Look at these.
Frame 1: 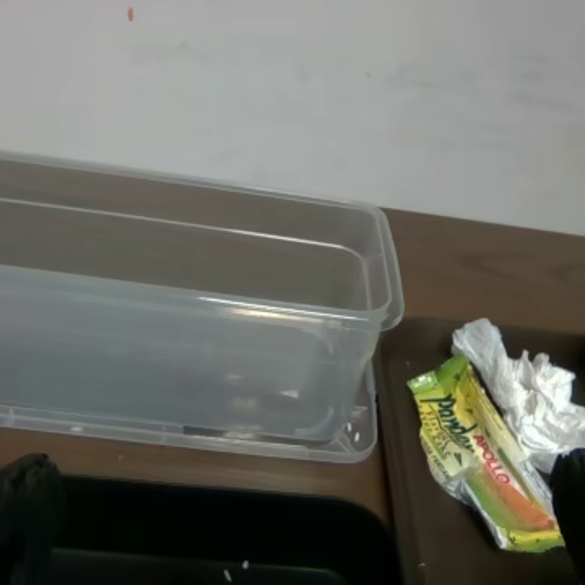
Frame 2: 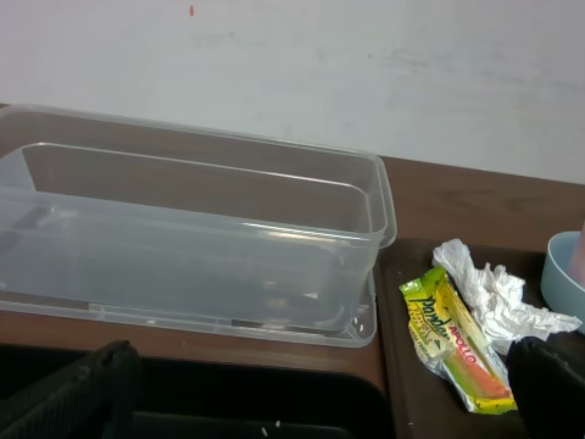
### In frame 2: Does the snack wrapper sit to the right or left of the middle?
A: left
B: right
B

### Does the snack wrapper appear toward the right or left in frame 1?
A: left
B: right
B

